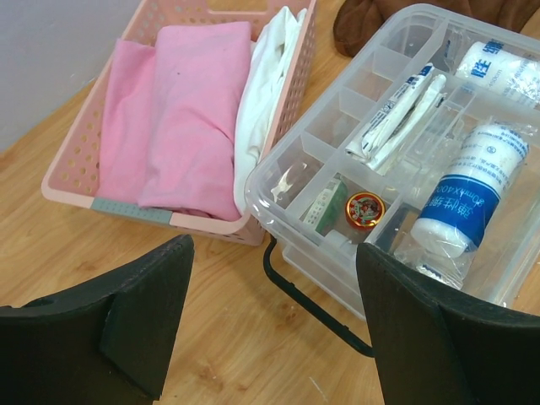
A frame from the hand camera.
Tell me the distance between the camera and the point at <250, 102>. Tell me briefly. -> About 11.8 inches from the camera.
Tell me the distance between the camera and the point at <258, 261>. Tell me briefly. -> About 12.8 inches from the camera.
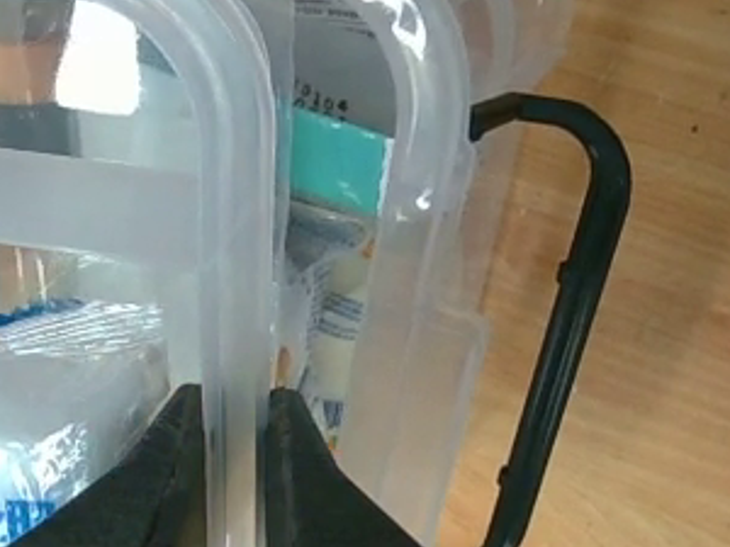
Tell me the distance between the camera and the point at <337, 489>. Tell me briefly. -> About 4.0 inches from the camera.
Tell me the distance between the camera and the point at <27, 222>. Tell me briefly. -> About 4.9 inches from the camera.
